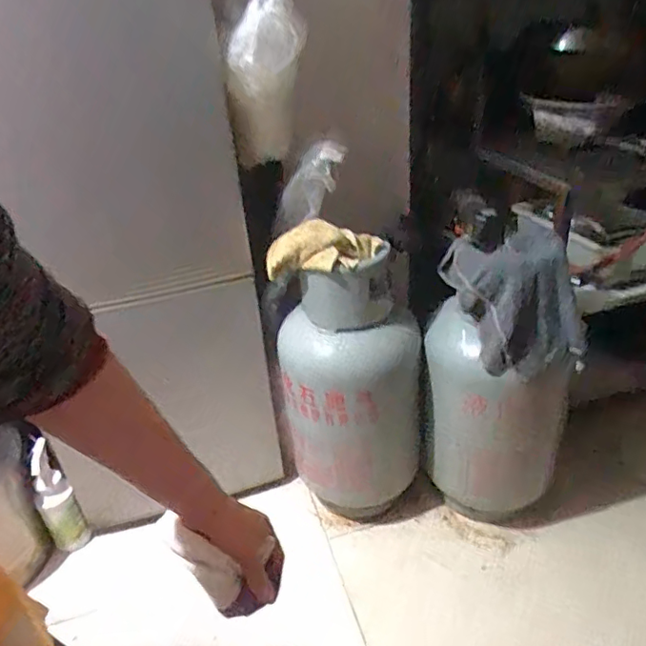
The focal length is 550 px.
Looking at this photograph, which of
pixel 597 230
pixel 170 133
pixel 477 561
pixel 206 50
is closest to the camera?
pixel 206 50

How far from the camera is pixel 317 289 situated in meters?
1.09

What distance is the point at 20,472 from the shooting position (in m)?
1.26

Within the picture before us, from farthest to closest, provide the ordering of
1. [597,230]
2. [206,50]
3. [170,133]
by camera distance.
[597,230], [170,133], [206,50]

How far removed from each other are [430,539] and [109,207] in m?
1.06

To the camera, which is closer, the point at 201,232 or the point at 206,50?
the point at 206,50

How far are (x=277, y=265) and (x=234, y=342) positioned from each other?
29.1 cm

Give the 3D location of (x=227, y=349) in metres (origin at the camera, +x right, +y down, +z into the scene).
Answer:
(-0.232, 0.063, 1.338)

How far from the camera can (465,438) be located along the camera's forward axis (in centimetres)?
125.1

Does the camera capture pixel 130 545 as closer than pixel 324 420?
No

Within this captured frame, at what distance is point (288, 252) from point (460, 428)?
0.56 meters

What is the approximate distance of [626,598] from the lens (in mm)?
1117

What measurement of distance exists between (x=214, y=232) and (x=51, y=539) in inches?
32.83

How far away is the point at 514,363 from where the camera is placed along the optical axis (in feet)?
3.42

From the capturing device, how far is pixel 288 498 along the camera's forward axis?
4.589 ft

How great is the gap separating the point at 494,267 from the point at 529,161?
0.36m

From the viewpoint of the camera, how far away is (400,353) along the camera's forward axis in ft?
3.88

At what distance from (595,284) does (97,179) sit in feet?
3.81

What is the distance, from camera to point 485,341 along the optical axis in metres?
1.08

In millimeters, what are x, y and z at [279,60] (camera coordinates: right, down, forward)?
(-76, -457, 964)

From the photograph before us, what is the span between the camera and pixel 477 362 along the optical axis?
43.53 inches

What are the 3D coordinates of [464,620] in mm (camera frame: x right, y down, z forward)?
(303, 638, 1184)

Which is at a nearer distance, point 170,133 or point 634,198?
point 170,133
